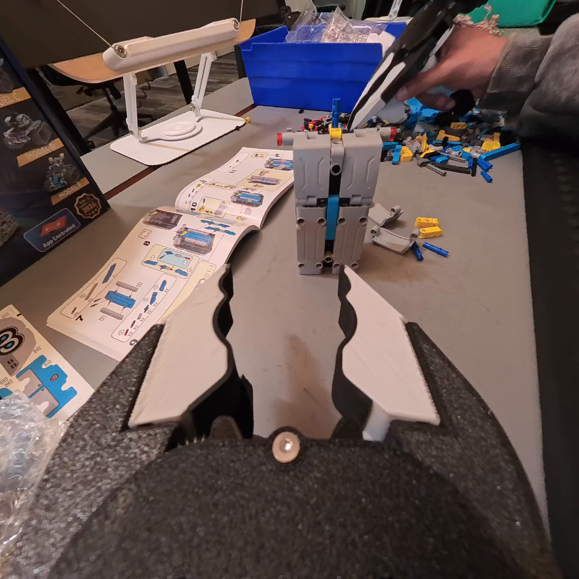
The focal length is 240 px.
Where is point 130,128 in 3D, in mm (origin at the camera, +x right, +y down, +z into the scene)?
(-279, -283, 427)

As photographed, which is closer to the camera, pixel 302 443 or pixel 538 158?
pixel 302 443

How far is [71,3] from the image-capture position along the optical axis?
260 mm

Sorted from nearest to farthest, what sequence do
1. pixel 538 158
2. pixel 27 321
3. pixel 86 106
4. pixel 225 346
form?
pixel 225 346 → pixel 27 321 → pixel 538 158 → pixel 86 106

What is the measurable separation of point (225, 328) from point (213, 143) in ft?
1.49

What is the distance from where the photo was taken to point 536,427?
0.15 metres

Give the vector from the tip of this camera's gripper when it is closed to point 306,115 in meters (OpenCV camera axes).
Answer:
(0.035, -0.343, 0.344)

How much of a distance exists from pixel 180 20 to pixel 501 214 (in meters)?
0.48

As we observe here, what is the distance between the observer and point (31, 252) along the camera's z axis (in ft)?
0.87

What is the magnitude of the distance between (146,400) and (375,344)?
70 mm

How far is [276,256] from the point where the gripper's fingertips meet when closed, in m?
0.11

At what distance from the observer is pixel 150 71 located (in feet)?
10.48

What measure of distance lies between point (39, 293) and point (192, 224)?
16.4 cm

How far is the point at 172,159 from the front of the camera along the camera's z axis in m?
0.40

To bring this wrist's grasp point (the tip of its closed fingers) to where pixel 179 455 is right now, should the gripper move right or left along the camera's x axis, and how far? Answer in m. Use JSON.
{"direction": "left", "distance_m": 0.023}

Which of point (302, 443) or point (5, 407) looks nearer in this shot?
point (302, 443)

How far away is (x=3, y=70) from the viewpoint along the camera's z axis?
0.21m

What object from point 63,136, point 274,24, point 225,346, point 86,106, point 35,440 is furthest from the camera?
point 86,106

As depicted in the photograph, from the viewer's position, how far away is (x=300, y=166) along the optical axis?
0.16 metres

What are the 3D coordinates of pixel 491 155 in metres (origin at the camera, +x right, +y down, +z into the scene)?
(0.282, -0.187, 0.338)

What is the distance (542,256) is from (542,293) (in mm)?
44

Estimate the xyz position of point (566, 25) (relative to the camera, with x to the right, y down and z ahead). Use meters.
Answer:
(0.299, -0.285, 0.262)

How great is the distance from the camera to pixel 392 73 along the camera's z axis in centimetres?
32.7

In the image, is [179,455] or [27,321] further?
[27,321]

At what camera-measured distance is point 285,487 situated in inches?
1.80

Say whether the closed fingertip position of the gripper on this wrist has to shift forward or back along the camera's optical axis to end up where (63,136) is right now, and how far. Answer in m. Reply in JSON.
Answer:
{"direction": "forward", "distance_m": 0.106}

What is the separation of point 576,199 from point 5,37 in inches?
23.24
